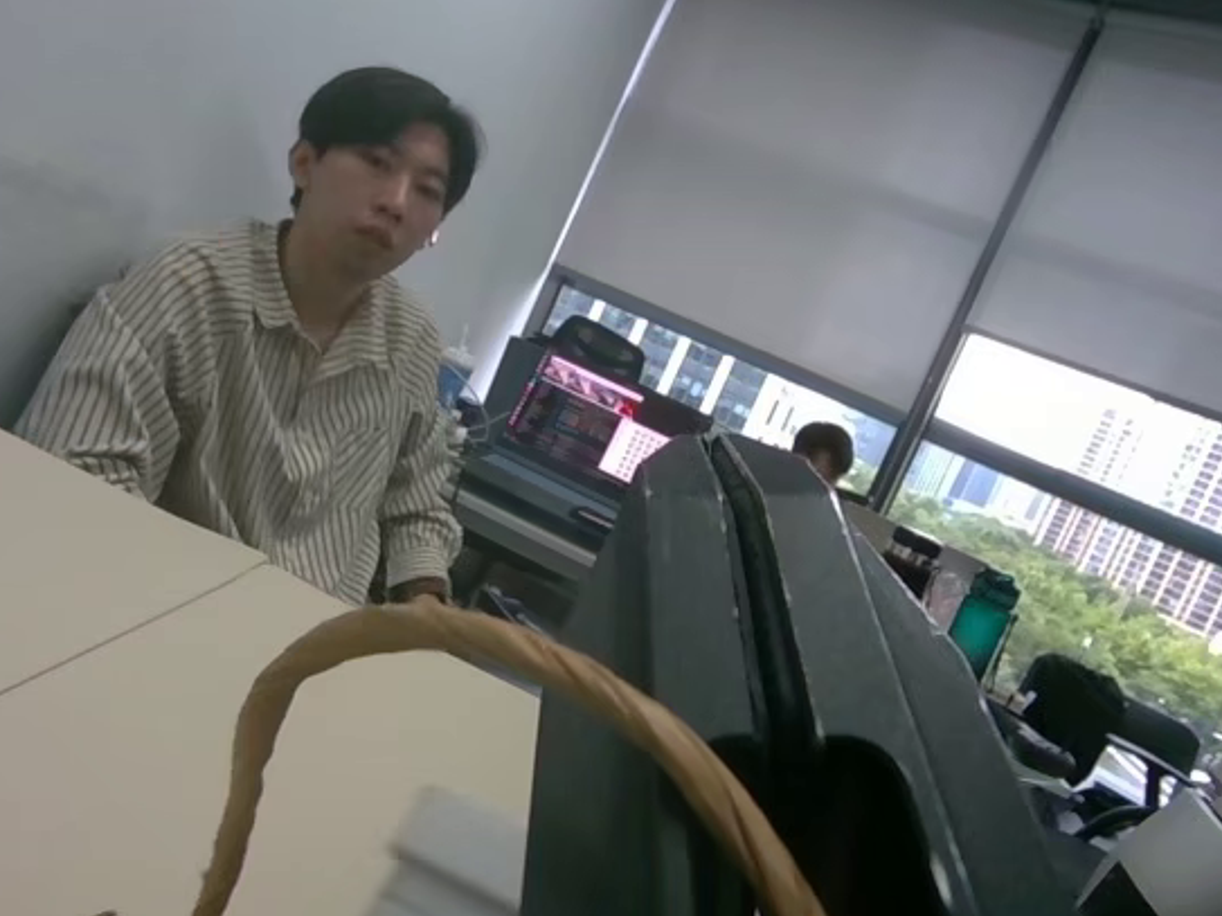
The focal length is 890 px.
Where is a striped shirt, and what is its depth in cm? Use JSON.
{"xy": [187, 390], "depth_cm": 90.0}
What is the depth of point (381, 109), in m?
0.92
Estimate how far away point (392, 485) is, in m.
1.16
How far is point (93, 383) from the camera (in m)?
0.86
